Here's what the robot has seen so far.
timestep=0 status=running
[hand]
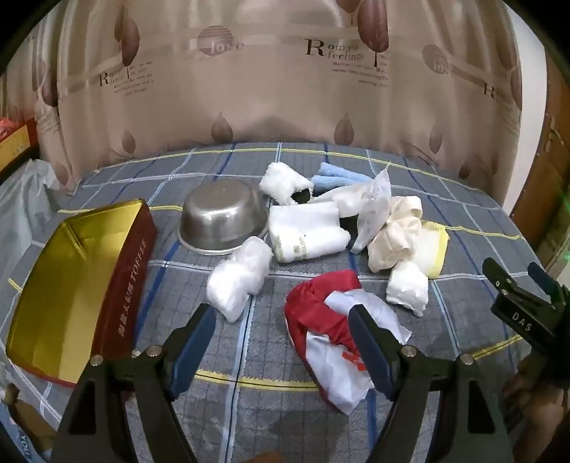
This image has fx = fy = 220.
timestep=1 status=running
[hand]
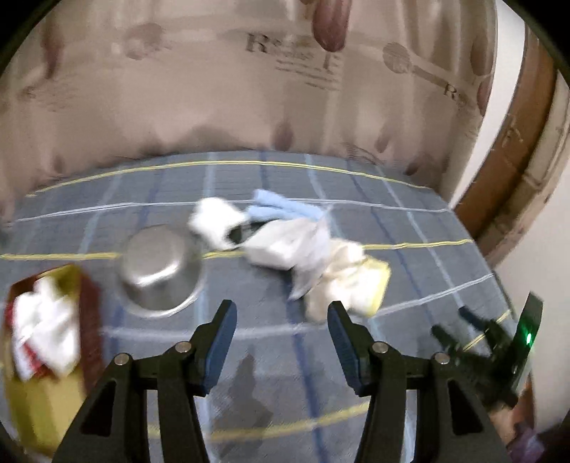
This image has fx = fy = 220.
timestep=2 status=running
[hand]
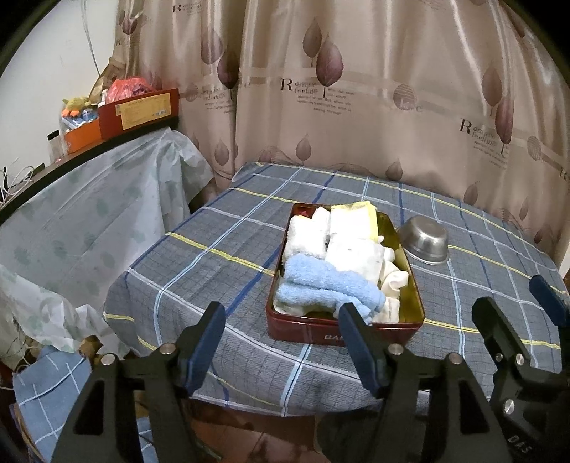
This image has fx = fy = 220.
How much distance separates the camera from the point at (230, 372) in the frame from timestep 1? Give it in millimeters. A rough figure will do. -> 187
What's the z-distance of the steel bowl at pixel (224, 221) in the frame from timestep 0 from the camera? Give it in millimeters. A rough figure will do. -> 238
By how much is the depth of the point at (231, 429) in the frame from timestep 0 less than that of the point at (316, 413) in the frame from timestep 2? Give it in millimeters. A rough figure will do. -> 79
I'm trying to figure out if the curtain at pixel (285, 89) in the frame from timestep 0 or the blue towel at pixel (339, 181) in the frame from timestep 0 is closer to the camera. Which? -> blue towel
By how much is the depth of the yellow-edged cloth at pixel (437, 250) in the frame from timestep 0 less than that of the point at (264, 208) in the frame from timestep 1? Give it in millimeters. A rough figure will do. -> 90
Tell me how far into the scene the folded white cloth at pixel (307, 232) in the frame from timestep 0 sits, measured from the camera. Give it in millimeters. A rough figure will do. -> 229
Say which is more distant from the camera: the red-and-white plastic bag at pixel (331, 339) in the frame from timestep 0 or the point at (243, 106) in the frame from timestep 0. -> point at (243, 106) in the frame from timestep 0
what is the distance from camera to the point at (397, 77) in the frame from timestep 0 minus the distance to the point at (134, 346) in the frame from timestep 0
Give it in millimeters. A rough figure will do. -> 177
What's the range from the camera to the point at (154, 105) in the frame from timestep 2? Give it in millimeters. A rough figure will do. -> 592
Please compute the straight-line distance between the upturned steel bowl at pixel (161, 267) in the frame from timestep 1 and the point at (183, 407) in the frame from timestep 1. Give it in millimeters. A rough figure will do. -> 192
